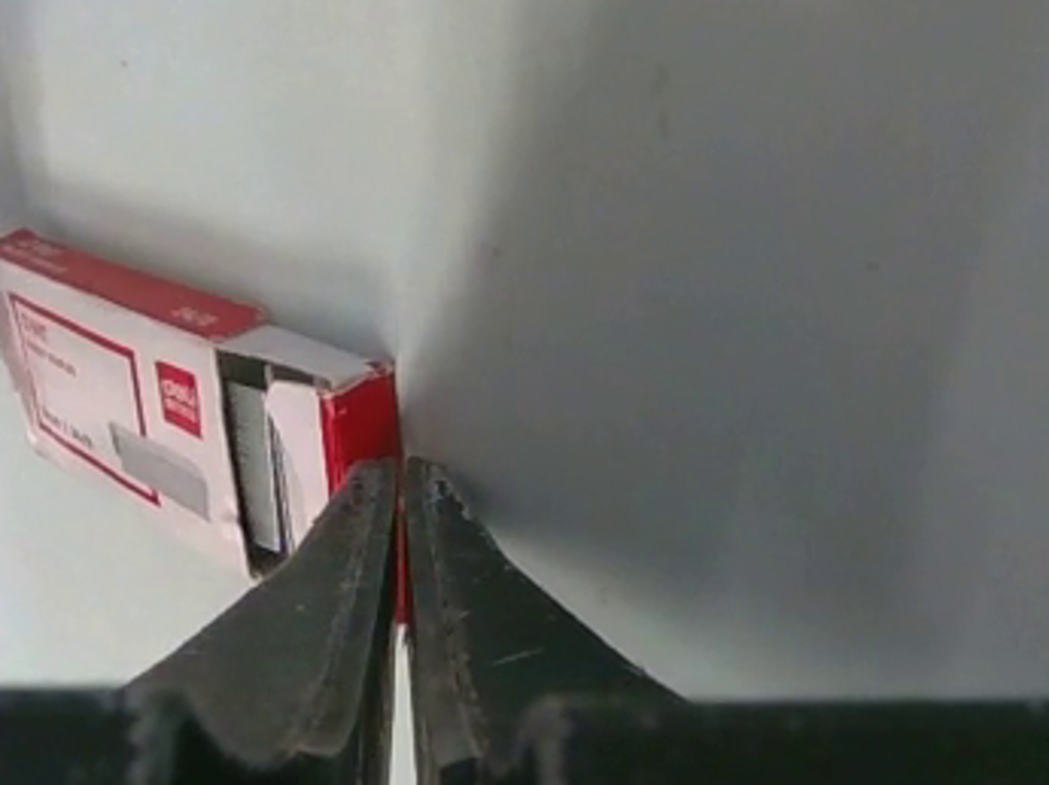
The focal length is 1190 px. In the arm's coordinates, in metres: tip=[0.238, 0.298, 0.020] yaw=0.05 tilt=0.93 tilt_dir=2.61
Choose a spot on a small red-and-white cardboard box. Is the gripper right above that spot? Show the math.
Small red-and-white cardboard box: at (217, 418)
Going straight down, the gripper lands at: (407, 483)
Gap right in the picture ≈ -0.025 m
Gap up in the picture ≈ 0.003 m
Picture right, in the arm's axes = (cos(yaw), sin(yaw)) = (cos(0.05), sin(0.05)) = (0.999, 0.050)
Picture up, in the arm's axes = (-sin(yaw), cos(yaw)) = (-0.050, 0.999)
Move = gap right · picture right + gap up · picture up = -0.025 · (0.999, 0.050) + 0.003 · (-0.050, 0.999) = (-0.025, 0.002) m
New position = tip + move = (0.238, 0.298) + (-0.025, 0.002) = (0.213, 0.300) m
Length of the move = √((-0.025)² + 0.002²) = 0.025 m
Lined up (within 0.02 m)? 0.025 ≥ 0.02, so no
